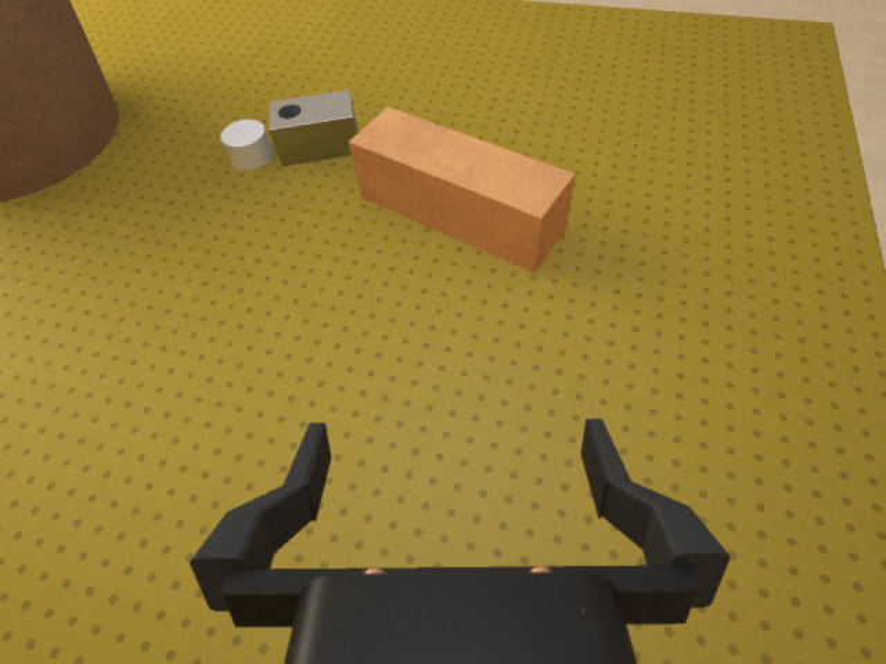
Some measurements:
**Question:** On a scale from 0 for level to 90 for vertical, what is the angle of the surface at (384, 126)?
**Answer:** About 0°

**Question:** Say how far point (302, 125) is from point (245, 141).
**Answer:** About 6 centimetres

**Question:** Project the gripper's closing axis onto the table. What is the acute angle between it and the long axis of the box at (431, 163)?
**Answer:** About 33°

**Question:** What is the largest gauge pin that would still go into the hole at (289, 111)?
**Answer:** About 2 centimetres

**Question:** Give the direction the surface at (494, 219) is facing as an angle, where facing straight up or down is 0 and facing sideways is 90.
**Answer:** About 90°

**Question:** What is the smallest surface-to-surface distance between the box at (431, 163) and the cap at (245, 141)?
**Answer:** About 11 centimetres

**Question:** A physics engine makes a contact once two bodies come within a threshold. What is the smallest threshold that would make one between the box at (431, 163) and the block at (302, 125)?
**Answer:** About 4 centimetres

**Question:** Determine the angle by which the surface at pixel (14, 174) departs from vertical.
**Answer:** About 8°

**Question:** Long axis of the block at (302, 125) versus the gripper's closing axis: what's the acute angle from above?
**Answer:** About 10°

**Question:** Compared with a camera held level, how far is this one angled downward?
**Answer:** About 56°

